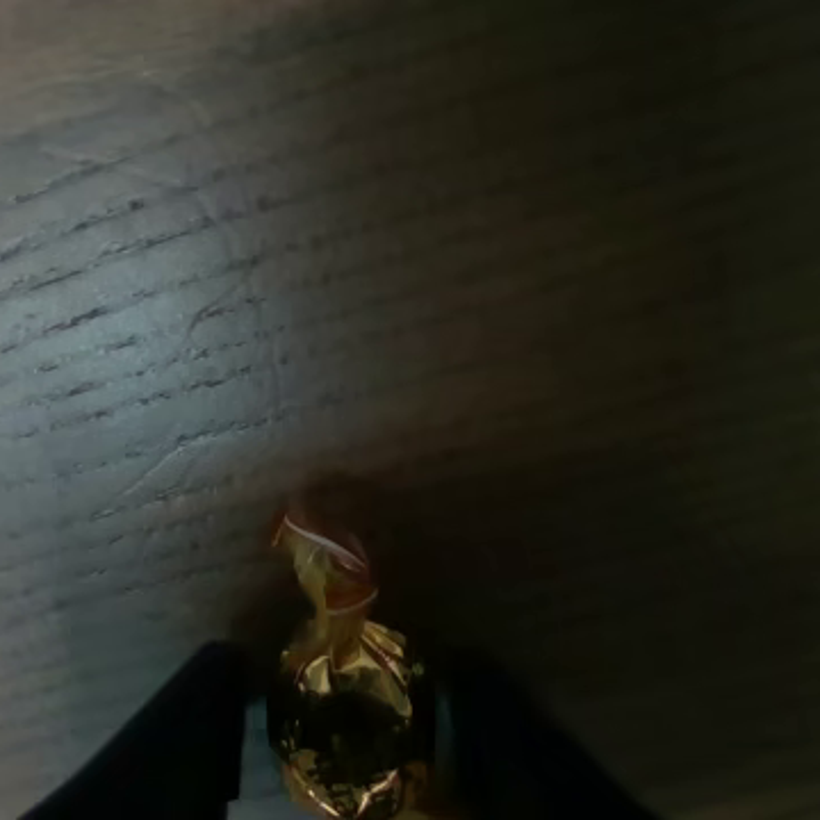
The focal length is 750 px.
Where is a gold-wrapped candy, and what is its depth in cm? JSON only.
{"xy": [349, 702], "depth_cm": 8.4}
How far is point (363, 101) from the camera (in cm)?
8.6
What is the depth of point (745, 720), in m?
0.11
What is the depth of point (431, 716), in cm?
7.3
